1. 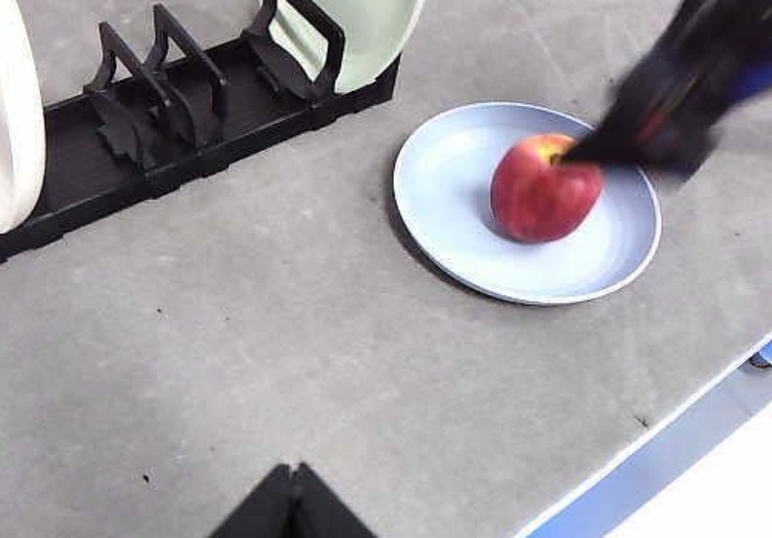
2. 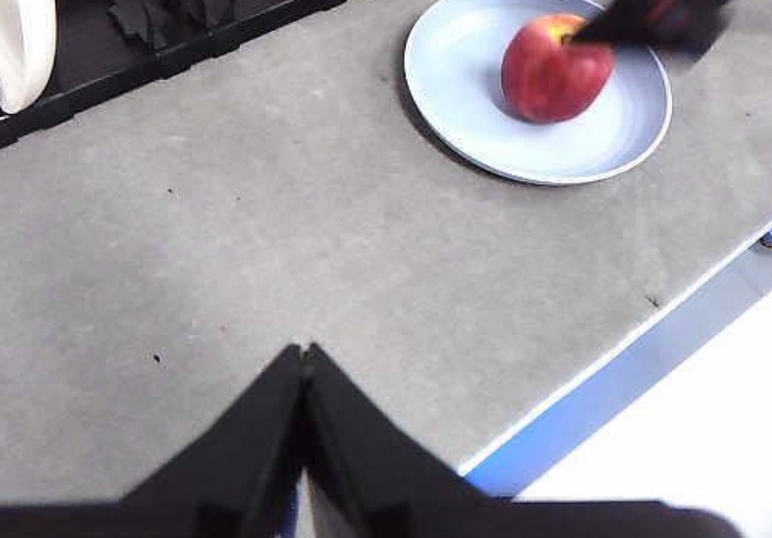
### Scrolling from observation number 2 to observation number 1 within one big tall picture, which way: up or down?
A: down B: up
B

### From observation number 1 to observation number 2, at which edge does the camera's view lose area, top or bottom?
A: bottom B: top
B

